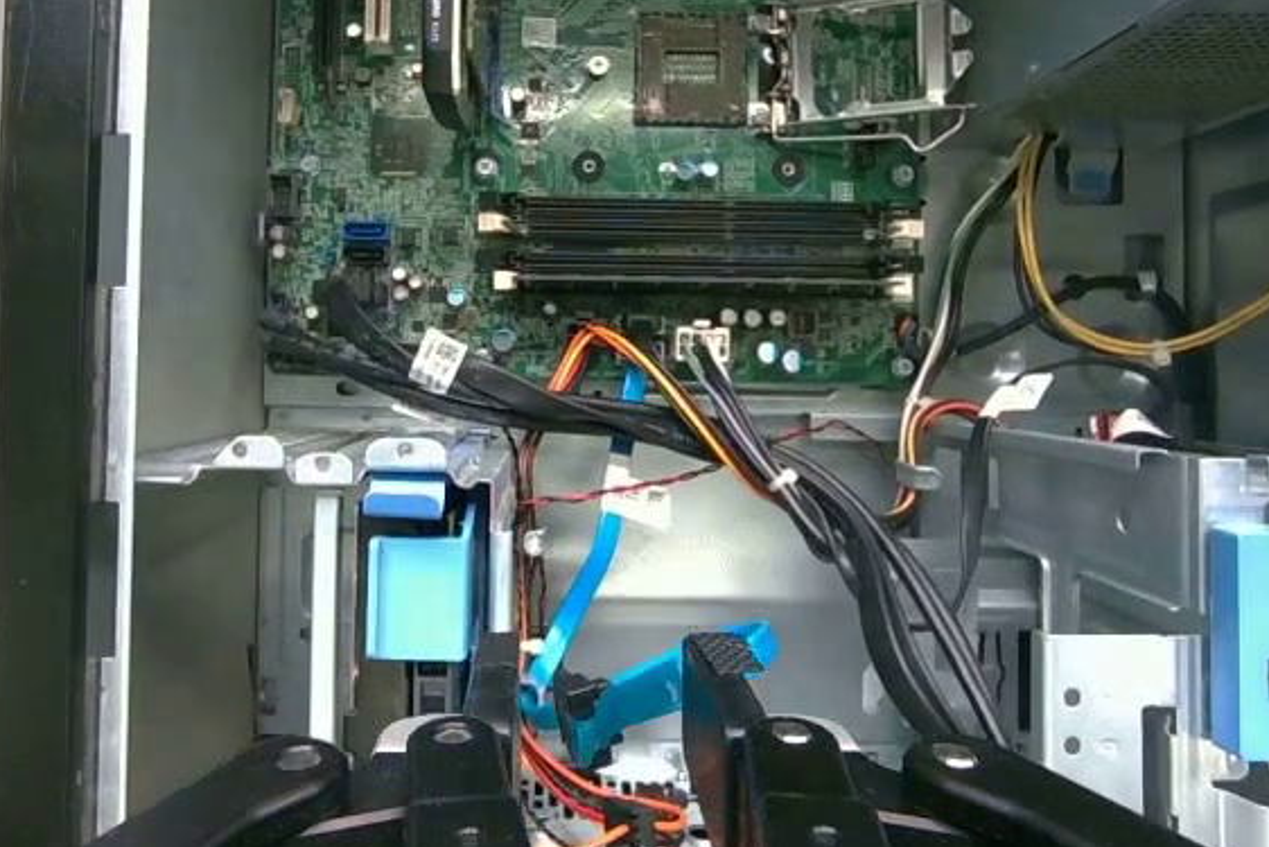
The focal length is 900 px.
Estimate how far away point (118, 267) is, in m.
0.184
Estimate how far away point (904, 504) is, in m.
0.302
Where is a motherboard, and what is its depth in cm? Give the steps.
Location: (545, 98)
Edges: (275, 62), (920, 86)
Apparent size = √((920 − 275)² + (86 − 62)²) = 645 px
Physical size ≈ 24.1 cm
Depth = focal length × physical size ÷ apparent size = 900 × 24.1 ÷ 645 = 33.6 cm
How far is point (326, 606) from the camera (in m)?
0.195
